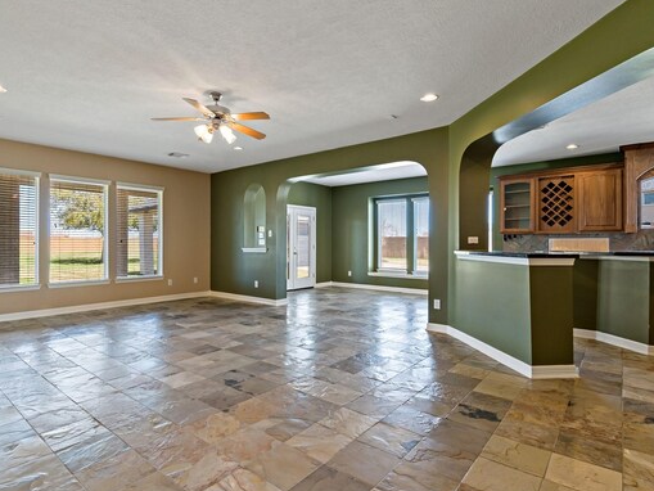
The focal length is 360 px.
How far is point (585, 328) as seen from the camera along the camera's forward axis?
16.1ft

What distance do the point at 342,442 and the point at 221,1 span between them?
9.44ft

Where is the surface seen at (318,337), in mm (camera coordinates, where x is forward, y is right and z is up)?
(4697, -133, -1194)

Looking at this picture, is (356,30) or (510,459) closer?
(510,459)

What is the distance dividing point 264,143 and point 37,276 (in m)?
4.27

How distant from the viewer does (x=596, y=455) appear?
219 cm

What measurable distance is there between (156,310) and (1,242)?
2.50 meters

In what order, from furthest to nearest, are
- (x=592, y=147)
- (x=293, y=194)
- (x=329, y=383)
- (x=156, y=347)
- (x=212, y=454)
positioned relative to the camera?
(x=293, y=194) > (x=592, y=147) > (x=156, y=347) > (x=329, y=383) > (x=212, y=454)

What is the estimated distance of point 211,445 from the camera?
85.6 inches

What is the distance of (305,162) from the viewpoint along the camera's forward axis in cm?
648

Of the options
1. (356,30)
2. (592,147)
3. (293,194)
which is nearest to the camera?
(356,30)

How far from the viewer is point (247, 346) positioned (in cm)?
423

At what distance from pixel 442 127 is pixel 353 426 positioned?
3.99 metres

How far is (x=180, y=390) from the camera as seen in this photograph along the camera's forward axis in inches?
117

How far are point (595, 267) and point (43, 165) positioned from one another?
825cm

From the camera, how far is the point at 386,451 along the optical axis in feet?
7.10

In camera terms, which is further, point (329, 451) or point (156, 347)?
point (156, 347)

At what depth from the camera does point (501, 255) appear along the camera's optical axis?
3887 mm

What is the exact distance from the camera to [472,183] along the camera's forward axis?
15.5 ft

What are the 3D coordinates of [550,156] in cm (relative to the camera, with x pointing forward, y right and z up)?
(674, 401, 161)

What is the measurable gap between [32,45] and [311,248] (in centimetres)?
744

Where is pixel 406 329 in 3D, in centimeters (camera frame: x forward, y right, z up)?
(516, 110, -119)

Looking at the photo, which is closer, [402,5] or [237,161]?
[402,5]
